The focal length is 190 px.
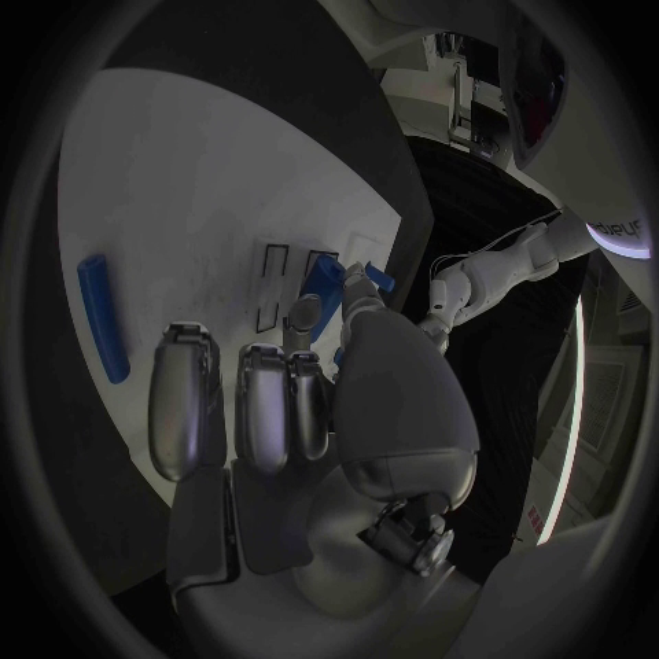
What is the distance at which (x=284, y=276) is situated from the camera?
137 mm

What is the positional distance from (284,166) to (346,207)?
0.086 m

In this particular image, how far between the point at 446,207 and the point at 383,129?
49.73 inches

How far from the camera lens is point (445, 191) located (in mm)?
1001

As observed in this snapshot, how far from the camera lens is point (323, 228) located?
0.537ft

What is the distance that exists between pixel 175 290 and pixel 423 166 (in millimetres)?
1528

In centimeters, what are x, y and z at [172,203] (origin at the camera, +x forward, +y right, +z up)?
(6.7, -7.8, 5.1)

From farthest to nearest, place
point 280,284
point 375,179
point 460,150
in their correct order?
1. point 460,150
2. point 375,179
3. point 280,284

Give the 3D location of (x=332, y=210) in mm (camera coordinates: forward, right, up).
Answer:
(164, 8, 91)

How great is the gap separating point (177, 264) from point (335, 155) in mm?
144

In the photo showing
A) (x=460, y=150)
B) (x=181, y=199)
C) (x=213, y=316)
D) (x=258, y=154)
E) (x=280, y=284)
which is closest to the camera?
(x=181, y=199)

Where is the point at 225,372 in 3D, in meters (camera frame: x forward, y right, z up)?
(0.143, -0.084, -0.030)

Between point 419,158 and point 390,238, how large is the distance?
4.099ft

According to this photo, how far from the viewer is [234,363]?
0.146m

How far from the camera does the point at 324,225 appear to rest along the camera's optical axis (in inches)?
6.43

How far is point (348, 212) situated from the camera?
0.181 m

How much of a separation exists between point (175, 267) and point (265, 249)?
5.8cm

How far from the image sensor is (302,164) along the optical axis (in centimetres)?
11.8

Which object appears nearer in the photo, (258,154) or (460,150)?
(258,154)

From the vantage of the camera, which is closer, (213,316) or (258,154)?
(258,154)

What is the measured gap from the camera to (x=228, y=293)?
0.117 meters

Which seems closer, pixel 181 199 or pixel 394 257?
pixel 181 199

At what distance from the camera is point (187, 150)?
0.199 ft
